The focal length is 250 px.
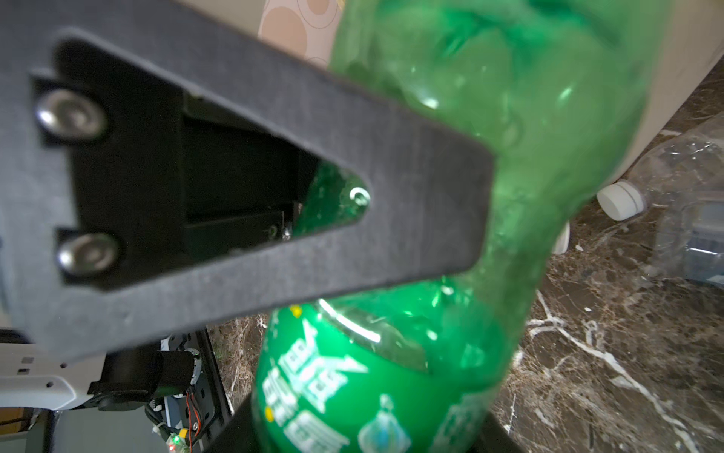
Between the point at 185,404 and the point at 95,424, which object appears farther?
the point at 95,424

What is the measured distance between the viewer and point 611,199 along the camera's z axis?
0.778 feet

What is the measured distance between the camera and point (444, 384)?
4.6 centimetres

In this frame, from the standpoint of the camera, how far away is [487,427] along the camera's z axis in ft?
0.201

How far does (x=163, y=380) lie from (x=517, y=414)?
474 millimetres

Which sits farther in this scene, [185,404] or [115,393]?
[185,404]

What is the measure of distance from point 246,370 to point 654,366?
47.2cm

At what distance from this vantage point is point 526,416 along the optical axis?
0.754 ft

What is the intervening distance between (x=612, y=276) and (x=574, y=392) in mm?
106

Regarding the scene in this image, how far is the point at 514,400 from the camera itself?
0.238 m

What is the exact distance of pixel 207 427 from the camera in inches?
15.30

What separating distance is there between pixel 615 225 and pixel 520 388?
0.577ft

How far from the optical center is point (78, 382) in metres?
0.298

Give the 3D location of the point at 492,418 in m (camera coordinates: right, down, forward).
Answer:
(0.033, 0.046, 0.064)

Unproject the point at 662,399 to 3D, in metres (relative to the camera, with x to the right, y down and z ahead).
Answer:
(0.236, 0.129, 0.198)

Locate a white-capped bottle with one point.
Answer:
(689, 219)

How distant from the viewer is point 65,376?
288 mm

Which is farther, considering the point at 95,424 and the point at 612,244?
the point at 95,424
